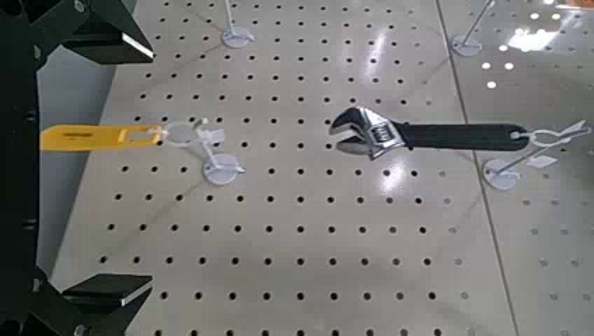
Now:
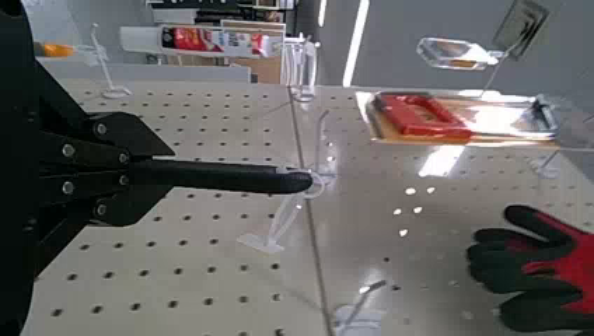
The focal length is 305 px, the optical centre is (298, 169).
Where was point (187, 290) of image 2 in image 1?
hidden
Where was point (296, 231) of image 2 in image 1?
[447, 97]
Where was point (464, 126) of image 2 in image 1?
out of view
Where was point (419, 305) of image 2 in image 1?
[557, 165]
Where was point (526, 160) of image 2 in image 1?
out of view
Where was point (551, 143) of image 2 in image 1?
out of view
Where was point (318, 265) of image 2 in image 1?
hidden
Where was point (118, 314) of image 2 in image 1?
[317, 150]
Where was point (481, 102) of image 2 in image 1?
out of view
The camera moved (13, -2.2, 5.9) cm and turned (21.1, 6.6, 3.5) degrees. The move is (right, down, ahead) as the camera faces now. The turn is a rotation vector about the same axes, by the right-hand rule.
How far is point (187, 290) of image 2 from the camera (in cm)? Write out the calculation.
Same point in image 1: hidden, so can't triangulate
Estimated depth ≈ 26.0 cm
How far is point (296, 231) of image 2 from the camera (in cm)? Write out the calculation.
Same point in image 1: (447, 97)
Lens distortion: small
Without the rotation = (447, 97) rotated by (-21.1, -6.6, -3.5) degrees = (402, 204)
Parallax in x = 402 - 296 = 106 px
Pixels from centre = 402 - 298 = 104 px
Depth = (focal length · move right - pixels from centre · move ahead) / parallax = (305 · 13 - 104 · 5.9) / 106 = (3965 - 613.6) / 106 = 3351.4 / 106 = 31.6 cm
